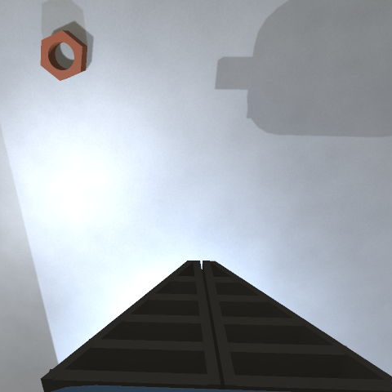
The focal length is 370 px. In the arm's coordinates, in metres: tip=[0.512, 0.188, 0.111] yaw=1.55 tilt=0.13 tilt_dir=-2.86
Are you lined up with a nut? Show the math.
Nut: pixel (50, 55)
Going straight down, the gripper lands at: (193, 173)
Gap right in the image ~ -0.069 m
Gap up in the image ~ 0.061 m
Image right, in the arm's axes = (cos(yaw), sin(yaw)) = (cos(1.55), sin(1.55)) = (0.021, 1.000)
Image up, in the arm's axes = (-sin(yaw), cos(yaw)) = (-1.000, 0.021)
Move = gap right * image right + gap up * image up = -0.069 * (0.021, 1.000) + 0.061 * (-1.000, 0.021) = (-0.062, -0.068) m
Goal = tip + move = (0.512, 0.188) + (-0.062, -0.068) = (0.450, 0.120) m
Length of the move = sqrt((-0.062)**2 + (-0.068)**2) = 0.092 m
Lined up (within 0.02 m)? 0.092 >= 0.02, so no
